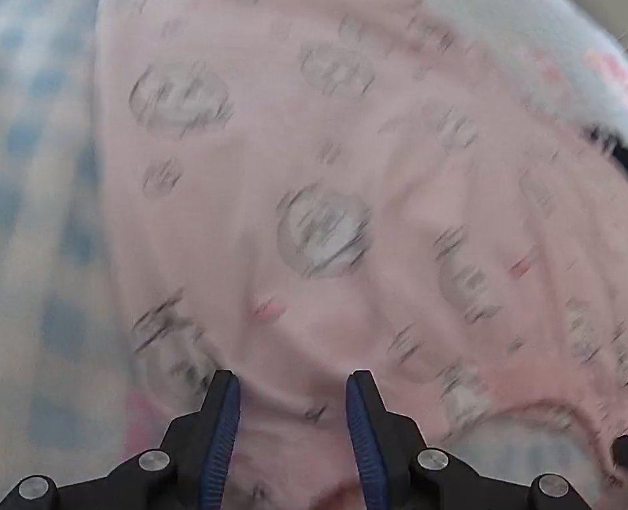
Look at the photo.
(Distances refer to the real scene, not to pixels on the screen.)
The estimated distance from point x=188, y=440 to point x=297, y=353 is six centimetres.
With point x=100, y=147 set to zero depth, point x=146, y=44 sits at three centimetres.
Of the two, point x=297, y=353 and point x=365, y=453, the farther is point x=297, y=353.
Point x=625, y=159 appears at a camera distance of thirty-eight centimetres.
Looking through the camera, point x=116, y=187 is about thirteen centimetres away.
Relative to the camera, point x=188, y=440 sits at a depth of eight centimetres.
